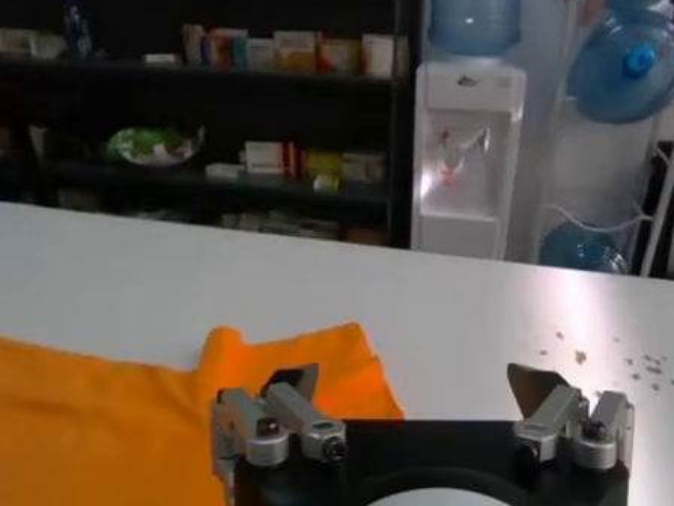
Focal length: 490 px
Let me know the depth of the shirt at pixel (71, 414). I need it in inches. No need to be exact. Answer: The shirt at pixel (71, 414) has a depth from the camera of 14 inches.
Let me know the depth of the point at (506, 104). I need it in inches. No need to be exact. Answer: The point at (506, 104) has a depth from the camera of 51 inches.
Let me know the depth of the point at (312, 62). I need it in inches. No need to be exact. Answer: The point at (312, 62) has a depth from the camera of 67 inches.
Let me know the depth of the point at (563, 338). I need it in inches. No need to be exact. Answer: The point at (563, 338) has a depth from the camera of 16 inches.
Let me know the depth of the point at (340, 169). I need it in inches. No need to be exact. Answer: The point at (340, 169) has a depth from the camera of 71 inches.
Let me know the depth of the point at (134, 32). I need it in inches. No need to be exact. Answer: The point at (134, 32) has a depth from the camera of 78 inches.
